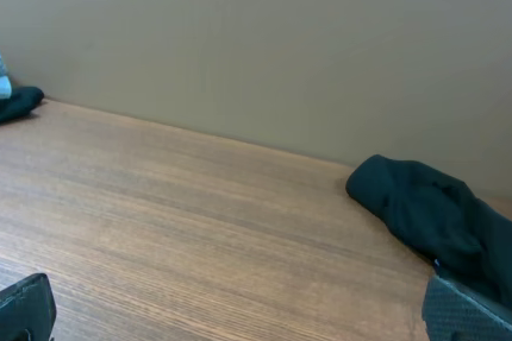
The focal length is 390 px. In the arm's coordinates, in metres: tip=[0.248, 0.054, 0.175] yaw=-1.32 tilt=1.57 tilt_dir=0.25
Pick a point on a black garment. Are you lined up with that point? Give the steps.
Black garment: at (485, 251)
Going straight down, the gripper lands: below the picture
Gap right in the picture ≈ 0.247 m
Gap up in the picture ≈ 0.225 m
Picture right, in the arm's axes = (cos(yaw), sin(yaw)) = (cos(-1.32), sin(-1.32)) = (0.248, -0.969)
Picture up, in the arm's axes = (-sin(yaw), cos(yaw)) = (0.969, 0.248)
Move = gap right × picture right + gap up × picture up = 0.247 × (0.248, -0.969) + 0.225 × (0.969, 0.248) = (0.279, -0.184) m
Goal = tip + move = (0.248, 0.054) + (0.279, -0.184) = (0.527, -0.130) m
Distance to move = √(0.279² + (-0.184)²) = 0.334 m
Lined up (within 0.02 m)? 0.334 ≥ 0.02, so no
